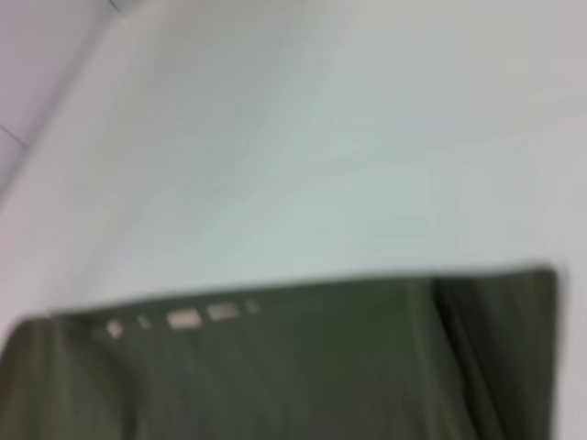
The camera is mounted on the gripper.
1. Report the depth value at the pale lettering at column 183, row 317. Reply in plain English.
I'd say 52.2 cm.
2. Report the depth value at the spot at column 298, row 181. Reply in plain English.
I'd say 54.4 cm.
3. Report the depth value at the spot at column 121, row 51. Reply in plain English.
I'd say 117.2 cm.
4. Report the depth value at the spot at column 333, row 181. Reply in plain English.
I'd say 51.2 cm.
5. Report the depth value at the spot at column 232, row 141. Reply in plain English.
I'd say 67.1 cm.
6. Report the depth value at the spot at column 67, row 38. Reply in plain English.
I'd say 112.1 cm.
